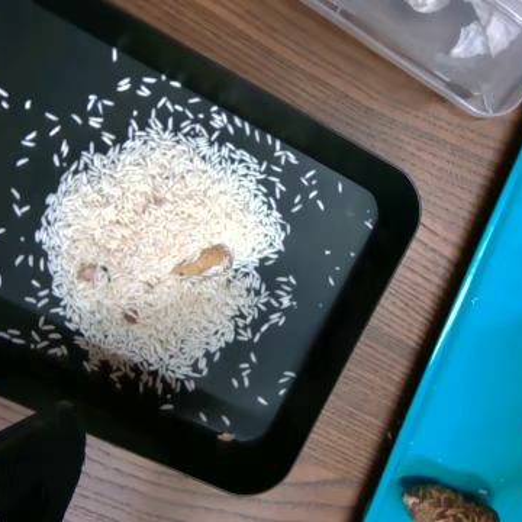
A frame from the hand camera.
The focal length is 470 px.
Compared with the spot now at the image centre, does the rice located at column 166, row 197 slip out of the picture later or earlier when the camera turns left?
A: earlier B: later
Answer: B
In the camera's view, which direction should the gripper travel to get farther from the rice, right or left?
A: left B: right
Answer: B
